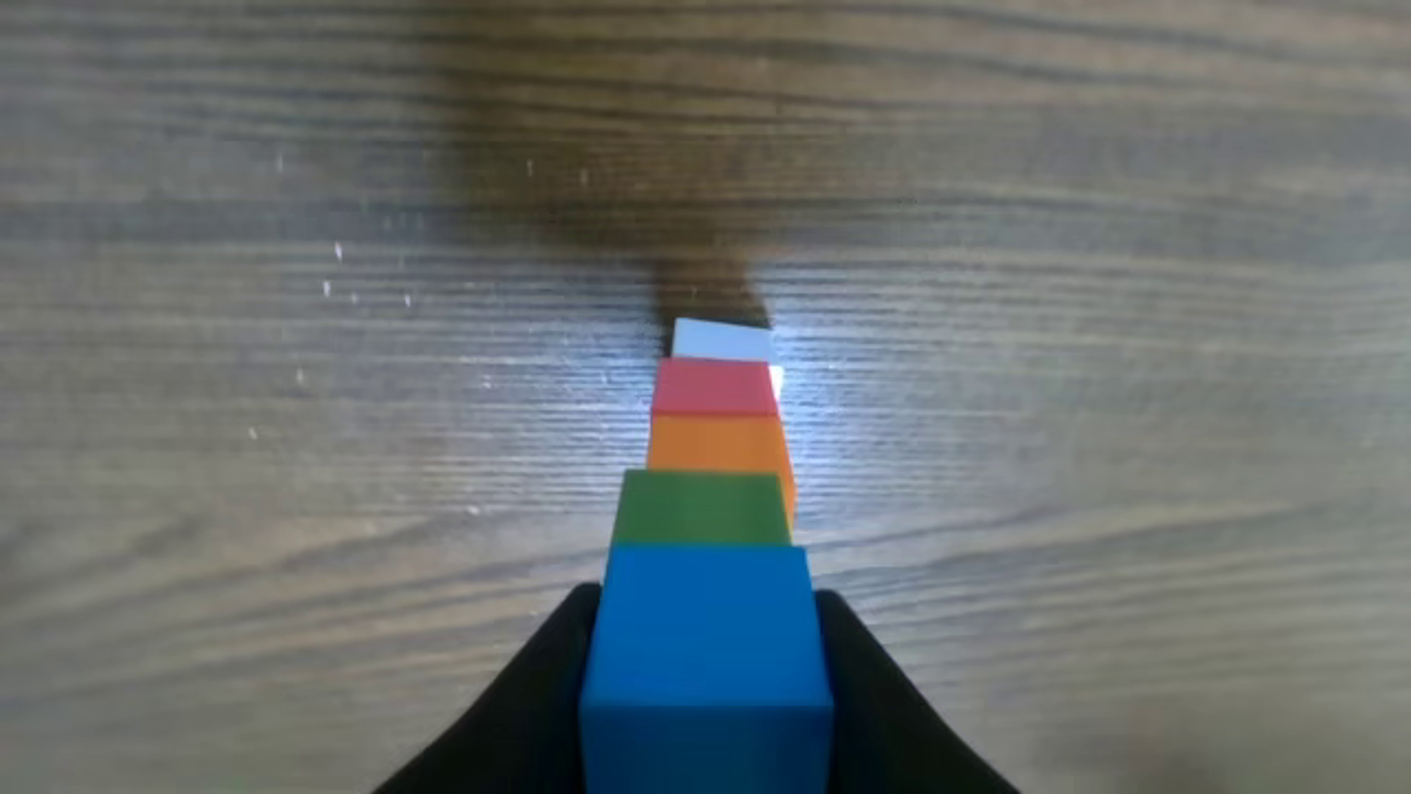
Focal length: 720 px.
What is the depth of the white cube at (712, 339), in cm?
19.3
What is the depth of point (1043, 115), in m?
0.171
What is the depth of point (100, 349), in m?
0.192
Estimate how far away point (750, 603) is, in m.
0.089
